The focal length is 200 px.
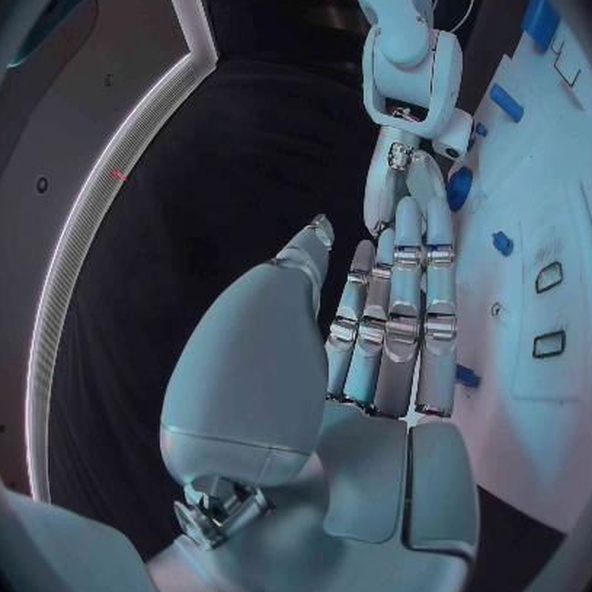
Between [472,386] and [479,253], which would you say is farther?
[479,253]

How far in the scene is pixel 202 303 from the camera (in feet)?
2.080

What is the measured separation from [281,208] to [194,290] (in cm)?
38.7

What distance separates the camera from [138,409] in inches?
22.59

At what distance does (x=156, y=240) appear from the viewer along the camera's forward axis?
2.326 ft

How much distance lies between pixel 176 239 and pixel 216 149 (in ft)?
1.253

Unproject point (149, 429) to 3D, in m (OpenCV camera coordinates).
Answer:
(-0.549, 0.405, 0.553)

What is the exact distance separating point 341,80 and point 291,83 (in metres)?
0.264

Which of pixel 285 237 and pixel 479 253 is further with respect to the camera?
pixel 285 237

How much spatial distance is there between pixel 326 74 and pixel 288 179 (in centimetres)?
64.8

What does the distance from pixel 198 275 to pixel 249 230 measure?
0.225 m

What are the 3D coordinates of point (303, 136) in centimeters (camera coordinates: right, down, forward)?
(2.7, -53.8, 71.9)

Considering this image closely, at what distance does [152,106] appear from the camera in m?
0.778

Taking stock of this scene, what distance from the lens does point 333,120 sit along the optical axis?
2.355 feet

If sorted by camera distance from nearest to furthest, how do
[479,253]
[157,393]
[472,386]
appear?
1. [472,386]
2. [479,253]
3. [157,393]

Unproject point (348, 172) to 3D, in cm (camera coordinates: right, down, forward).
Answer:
(19.5, -37.1, 66.3)

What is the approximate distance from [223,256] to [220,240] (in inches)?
2.16

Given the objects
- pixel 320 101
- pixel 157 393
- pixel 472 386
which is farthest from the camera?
pixel 320 101

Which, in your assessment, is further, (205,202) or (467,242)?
(205,202)

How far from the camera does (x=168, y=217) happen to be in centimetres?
72.4

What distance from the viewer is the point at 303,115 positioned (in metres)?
0.742

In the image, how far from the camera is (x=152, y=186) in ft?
2.558

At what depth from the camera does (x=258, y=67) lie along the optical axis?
0.882 m
